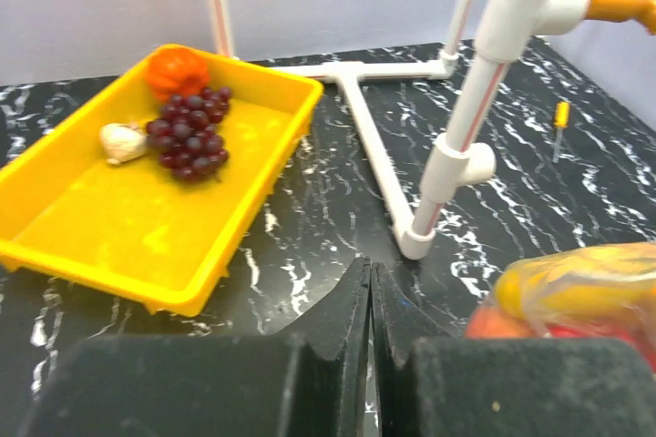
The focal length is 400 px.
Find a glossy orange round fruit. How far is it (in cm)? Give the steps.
Position in the image: (177, 68)
Edges: (145, 79), (206, 64)
Apparent size = sqrt((206 - 145)^2 + (79 - 64)^2) = 63 px
Real size: about 8.1 cm
Depth = focal length * real size / apparent size = 400 * 8.1 / 63 = 51.4 cm
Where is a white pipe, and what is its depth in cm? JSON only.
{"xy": [397, 205], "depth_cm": 48.7}
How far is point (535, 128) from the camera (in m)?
0.68
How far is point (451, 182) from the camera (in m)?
0.35
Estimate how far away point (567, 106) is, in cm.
71.1
